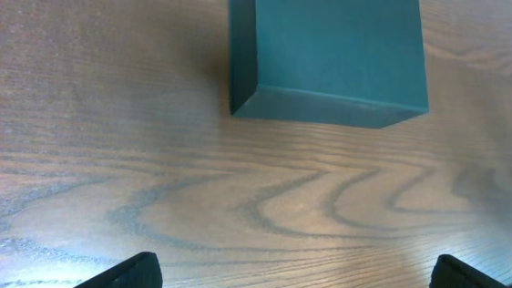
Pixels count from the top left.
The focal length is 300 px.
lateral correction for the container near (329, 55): right
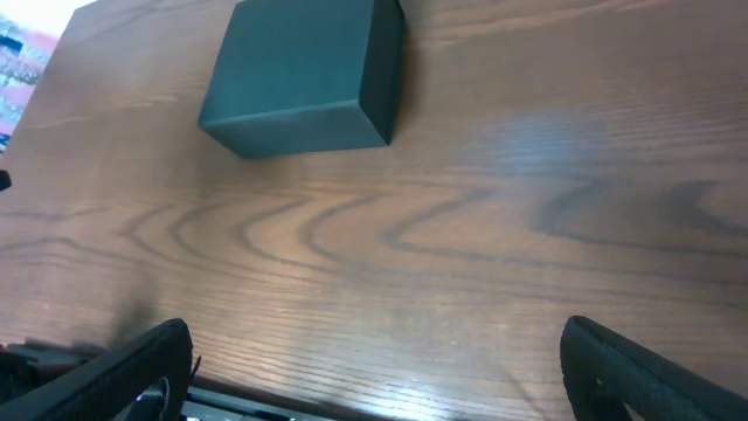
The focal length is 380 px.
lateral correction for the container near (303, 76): left
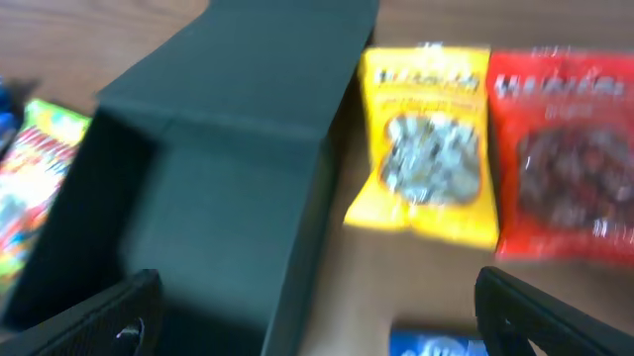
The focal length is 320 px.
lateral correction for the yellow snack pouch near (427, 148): right
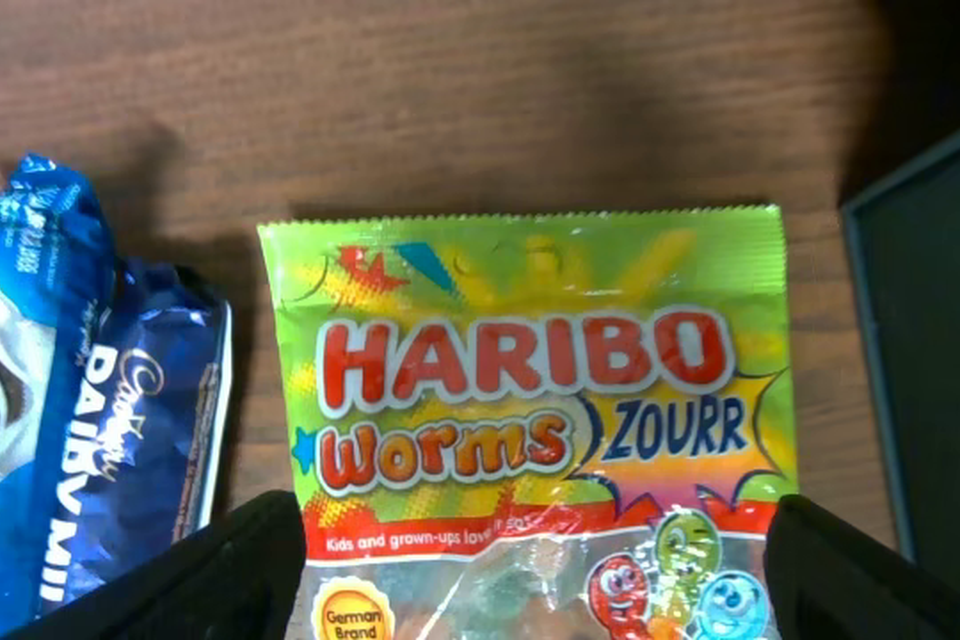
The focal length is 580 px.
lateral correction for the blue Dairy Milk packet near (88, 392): left
